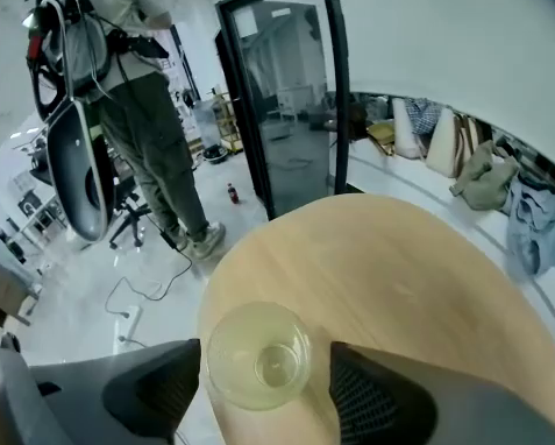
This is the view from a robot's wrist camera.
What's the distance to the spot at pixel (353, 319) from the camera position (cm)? 19.1
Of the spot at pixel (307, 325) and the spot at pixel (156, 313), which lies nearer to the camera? spot at pixel (307, 325)
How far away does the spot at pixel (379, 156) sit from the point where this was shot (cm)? 80.3
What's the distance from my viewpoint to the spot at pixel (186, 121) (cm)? 278.1
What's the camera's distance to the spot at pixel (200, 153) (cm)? 252.1
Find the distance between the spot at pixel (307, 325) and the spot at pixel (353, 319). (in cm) 5.8
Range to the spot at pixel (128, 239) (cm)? 121.3
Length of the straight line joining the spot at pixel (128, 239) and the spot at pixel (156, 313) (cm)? 92.4
